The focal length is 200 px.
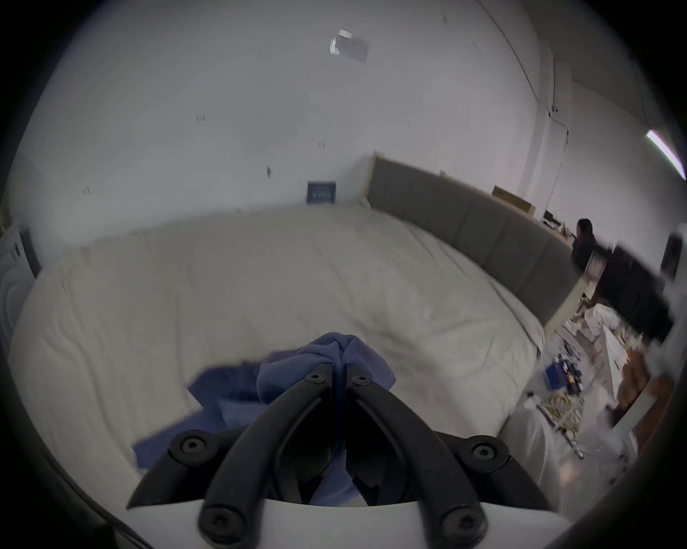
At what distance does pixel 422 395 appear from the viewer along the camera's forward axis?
31.6cm

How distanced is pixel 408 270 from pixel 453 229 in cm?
29.9

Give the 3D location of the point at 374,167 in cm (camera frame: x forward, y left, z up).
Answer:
(105.5, -17.4, 62.3)

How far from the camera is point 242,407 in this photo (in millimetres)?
230

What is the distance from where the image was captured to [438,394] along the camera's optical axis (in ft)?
1.050

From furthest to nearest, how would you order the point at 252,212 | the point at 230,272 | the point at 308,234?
1. the point at 252,212
2. the point at 308,234
3. the point at 230,272

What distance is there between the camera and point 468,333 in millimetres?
452

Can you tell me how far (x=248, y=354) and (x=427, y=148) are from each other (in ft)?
5.456

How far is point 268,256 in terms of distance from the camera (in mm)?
576

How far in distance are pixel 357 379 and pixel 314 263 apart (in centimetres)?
50.6

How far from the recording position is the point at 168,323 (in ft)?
1.036

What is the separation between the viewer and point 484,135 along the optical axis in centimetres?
146.8

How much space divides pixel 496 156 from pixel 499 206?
2257 mm

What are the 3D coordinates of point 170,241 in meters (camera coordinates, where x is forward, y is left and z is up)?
(0.552, 0.624, 0.122)

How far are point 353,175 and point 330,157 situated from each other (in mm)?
197

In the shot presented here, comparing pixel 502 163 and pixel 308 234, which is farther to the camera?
pixel 502 163

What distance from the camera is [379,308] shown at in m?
0.477

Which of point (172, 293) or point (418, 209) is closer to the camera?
point (172, 293)

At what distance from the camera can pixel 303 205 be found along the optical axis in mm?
1003

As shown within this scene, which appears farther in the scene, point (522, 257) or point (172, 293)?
point (522, 257)

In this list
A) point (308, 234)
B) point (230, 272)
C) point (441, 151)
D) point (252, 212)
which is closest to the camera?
point (230, 272)

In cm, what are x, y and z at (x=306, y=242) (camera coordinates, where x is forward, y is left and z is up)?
(67.9, 12.7, 11.4)

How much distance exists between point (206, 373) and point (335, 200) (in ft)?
3.645
